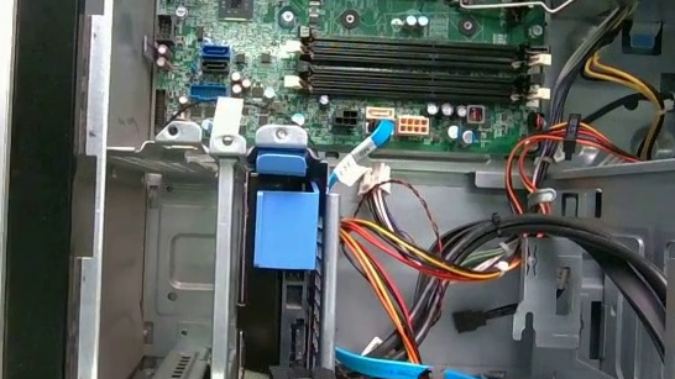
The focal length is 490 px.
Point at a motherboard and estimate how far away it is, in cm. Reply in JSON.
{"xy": [308, 8], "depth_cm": 30.6}
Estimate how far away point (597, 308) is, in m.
0.312
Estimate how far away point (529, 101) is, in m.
0.307
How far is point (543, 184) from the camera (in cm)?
29.4
